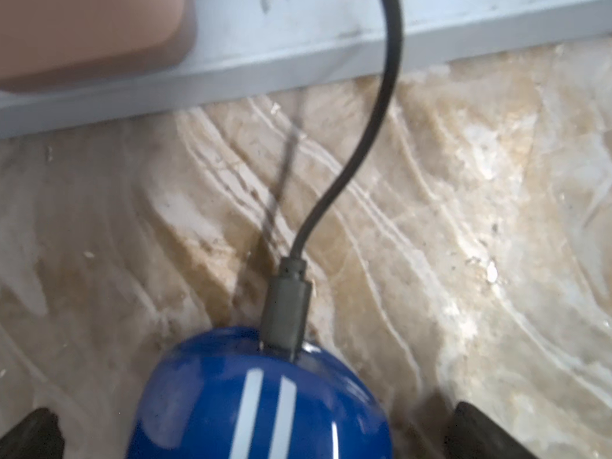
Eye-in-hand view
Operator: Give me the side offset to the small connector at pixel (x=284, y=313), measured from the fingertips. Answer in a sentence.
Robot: My estimate is 6mm right.
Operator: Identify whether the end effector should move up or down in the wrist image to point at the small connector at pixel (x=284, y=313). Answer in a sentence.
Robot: Head up to aim at the small connector at pixel (x=284, y=313).
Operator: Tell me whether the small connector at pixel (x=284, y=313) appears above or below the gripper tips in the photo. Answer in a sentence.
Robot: The small connector at pixel (x=284, y=313) appears above the gripper tips in the photo.
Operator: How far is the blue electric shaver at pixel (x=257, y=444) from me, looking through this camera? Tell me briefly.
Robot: About 68mm from the camera.
